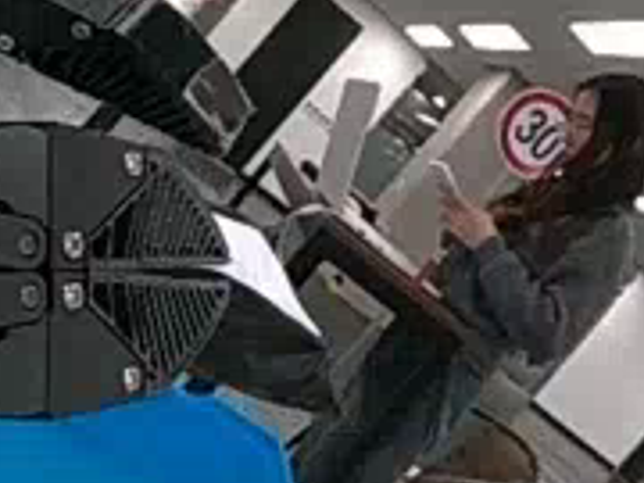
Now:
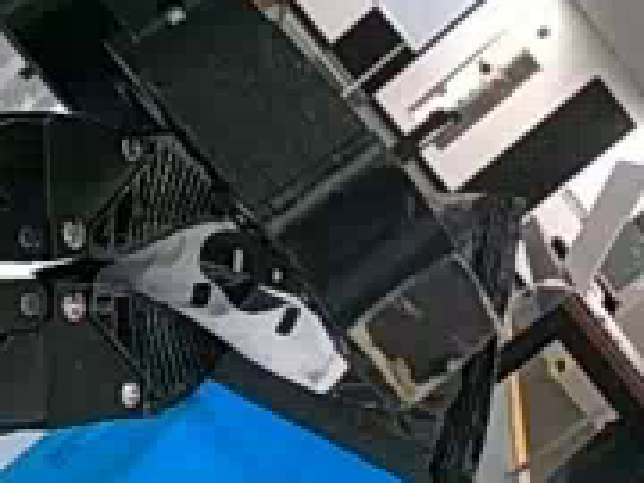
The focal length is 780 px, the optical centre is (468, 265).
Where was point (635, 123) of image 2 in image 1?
[360, 25]
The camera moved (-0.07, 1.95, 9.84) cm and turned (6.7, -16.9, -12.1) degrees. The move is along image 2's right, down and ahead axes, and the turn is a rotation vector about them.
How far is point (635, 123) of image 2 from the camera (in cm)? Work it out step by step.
Match in image 1: (360, 25)
Lens distortion: small
Corrected for the turn = (360, 25) rotated by (-6.7, 16.9, 12.1) degrees = (633, 127)
Shift in y = 127 - 123 = 4 px, too small to triangulate
Estimated depth ≈ 650.5 cm
